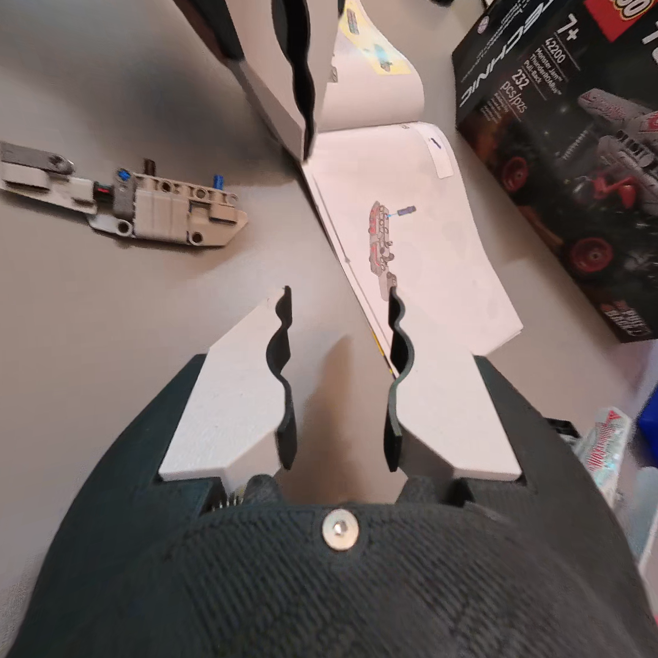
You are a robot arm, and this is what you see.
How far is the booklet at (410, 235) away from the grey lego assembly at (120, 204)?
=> approximately 17.4 centimetres
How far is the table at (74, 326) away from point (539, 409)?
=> approximately 29.9 centimetres
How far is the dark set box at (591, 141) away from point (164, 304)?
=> approximately 30.1 centimetres
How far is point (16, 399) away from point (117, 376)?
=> approximately 3.5 centimetres
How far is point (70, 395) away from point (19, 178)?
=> approximately 9.5 centimetres
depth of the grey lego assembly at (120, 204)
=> approximately 14.5 centimetres
